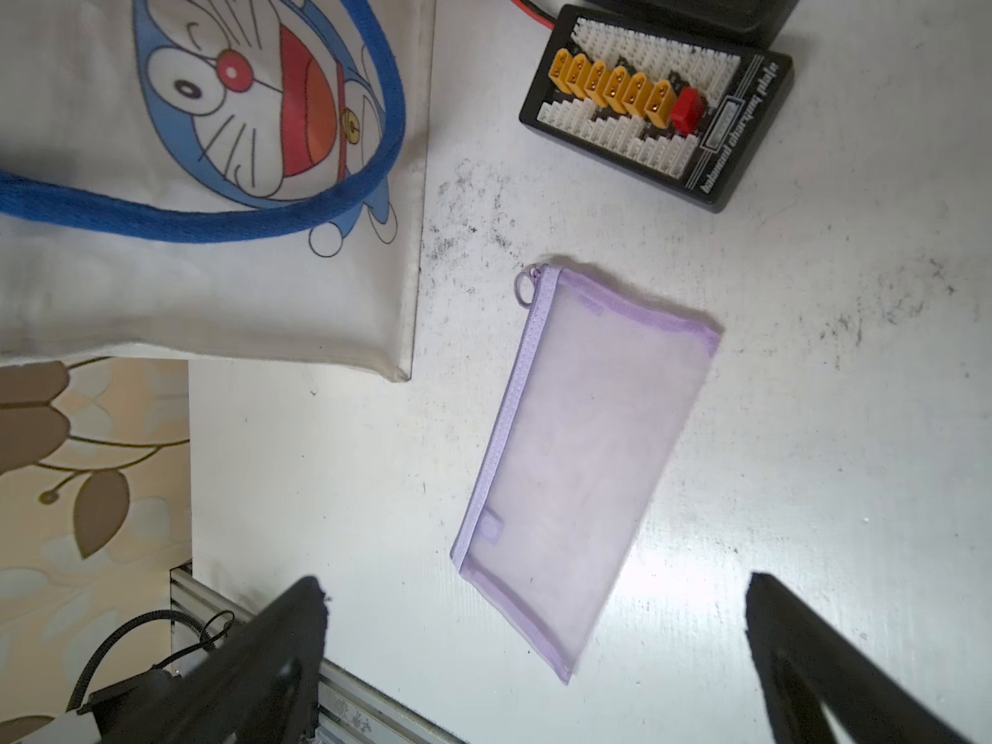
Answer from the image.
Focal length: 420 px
Distance of the connector board at (656, 108) from the gripper fingertips, in millimeters?
227

